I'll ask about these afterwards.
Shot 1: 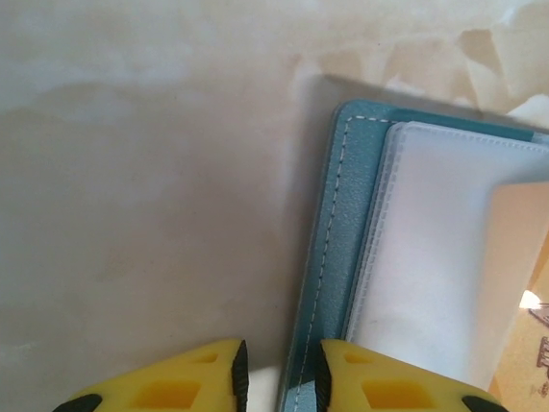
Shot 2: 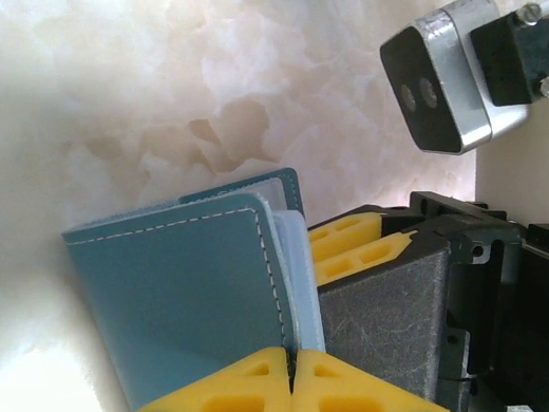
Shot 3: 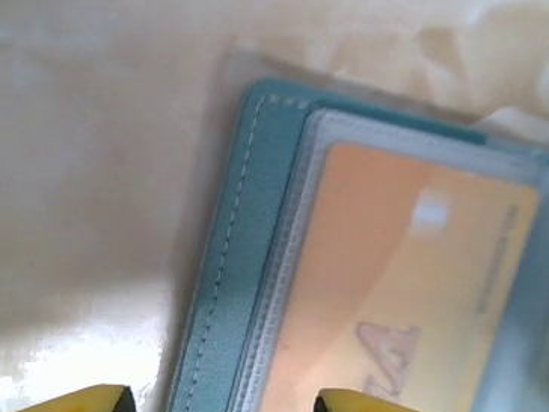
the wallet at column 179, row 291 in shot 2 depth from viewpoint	9.8 centimetres.
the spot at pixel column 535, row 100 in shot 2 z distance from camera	10.8 centimetres.
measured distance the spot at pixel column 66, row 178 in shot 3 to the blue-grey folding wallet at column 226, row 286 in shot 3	3.6 centimetres.
